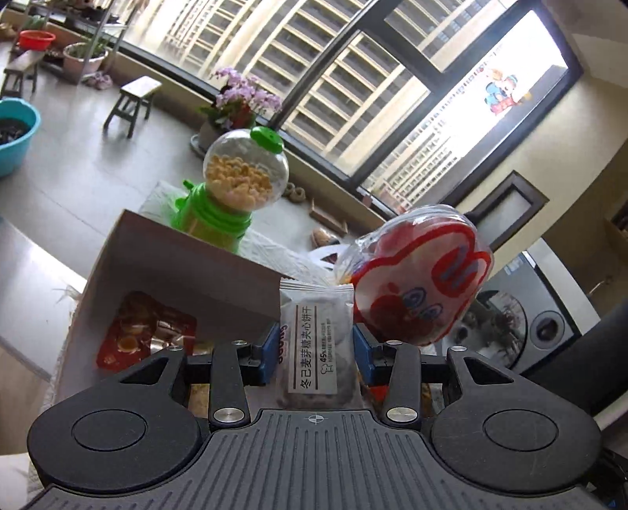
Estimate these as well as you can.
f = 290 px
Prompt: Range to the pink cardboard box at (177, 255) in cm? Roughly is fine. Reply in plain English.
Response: Along the camera's viewing axis, the pink cardboard box at (177, 255) is 22 centimeters out.

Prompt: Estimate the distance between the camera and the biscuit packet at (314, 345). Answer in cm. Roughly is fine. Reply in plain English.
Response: The biscuit packet at (314, 345) has a depth from the camera of 14 centimeters.

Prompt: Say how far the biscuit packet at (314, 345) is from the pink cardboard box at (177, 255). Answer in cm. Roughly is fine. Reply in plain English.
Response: Going straight from the biscuit packet at (314, 345) to the pink cardboard box at (177, 255) covers 15 centimeters.

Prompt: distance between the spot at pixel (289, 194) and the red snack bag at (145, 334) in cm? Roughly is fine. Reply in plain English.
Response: A straight line from the spot at pixel (289, 194) to the red snack bag at (145, 334) would be 165 centimeters long.

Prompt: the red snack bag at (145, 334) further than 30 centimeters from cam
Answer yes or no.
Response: No.

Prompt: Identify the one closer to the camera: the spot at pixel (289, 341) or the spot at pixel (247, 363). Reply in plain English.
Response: In the comparison between the spot at pixel (289, 341) and the spot at pixel (247, 363), the closer to the camera is the spot at pixel (247, 363).

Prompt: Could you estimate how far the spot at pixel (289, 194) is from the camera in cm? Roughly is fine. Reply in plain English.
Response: Along the camera's viewing axis, the spot at pixel (289, 194) is 178 centimeters out.

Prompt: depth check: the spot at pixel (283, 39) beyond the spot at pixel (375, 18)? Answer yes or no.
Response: Yes.

